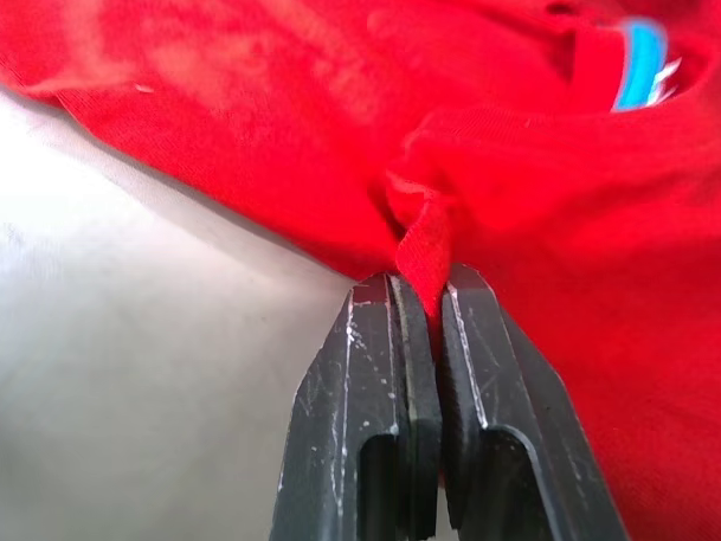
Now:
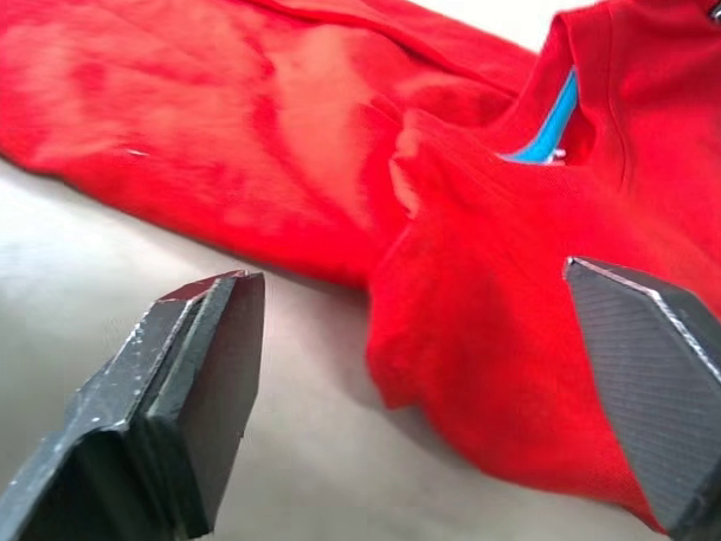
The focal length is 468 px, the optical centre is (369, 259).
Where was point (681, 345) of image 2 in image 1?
on the gripper
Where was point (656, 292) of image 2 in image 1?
on the gripper
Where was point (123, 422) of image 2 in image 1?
on the gripper
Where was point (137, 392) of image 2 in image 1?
on the gripper
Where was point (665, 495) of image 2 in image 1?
on the gripper
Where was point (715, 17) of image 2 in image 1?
out of view
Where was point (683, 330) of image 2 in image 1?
on the gripper
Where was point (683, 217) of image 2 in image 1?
out of view
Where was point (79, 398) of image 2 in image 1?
on the gripper
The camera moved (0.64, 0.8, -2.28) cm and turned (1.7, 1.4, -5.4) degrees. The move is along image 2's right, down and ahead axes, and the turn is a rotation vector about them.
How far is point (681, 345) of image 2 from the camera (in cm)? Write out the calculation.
Match in image 1: it moves with the camera, so can't triangulate
Depth ≈ 6.6 cm
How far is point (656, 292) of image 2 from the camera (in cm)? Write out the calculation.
Match in image 1: it moves with the camera, so can't triangulate
Depth ≈ 7.5 cm
